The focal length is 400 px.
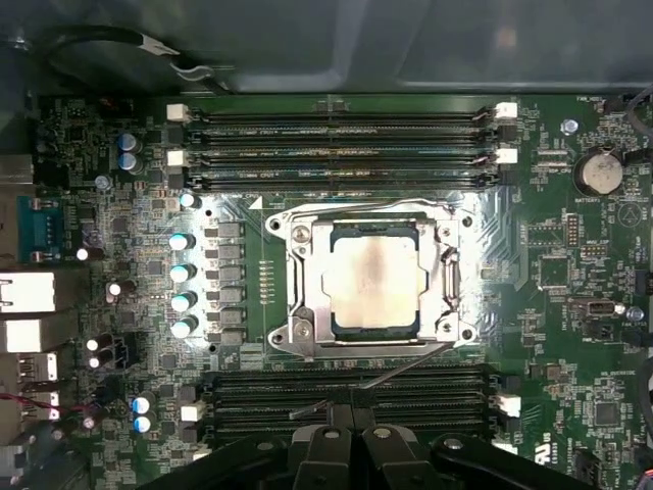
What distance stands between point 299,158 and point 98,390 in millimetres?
144

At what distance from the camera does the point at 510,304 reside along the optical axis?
205 millimetres

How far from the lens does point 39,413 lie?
18.3 centimetres

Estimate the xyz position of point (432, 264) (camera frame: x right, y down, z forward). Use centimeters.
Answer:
(5.1, 0.7, 19.6)

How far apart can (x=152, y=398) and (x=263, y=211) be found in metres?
0.11

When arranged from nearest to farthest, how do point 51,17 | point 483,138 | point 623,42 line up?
point 51,17, point 623,42, point 483,138

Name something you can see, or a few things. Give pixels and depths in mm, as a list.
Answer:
- green motherboard (571,296): 206 mm
- cpu (374,278): 194 mm

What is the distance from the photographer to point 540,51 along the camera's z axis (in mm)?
159

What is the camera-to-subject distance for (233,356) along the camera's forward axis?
20.1cm

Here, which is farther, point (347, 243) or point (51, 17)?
point (347, 243)

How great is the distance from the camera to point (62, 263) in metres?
0.19

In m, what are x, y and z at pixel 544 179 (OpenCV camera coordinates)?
(0.110, -0.036, 0.203)

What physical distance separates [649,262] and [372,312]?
0.15m

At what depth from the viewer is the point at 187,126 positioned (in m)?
0.19

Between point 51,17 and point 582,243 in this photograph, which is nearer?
point 51,17

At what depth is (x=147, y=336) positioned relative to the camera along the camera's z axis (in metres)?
0.20

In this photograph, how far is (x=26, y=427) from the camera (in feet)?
0.60

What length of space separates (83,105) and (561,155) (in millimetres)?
239
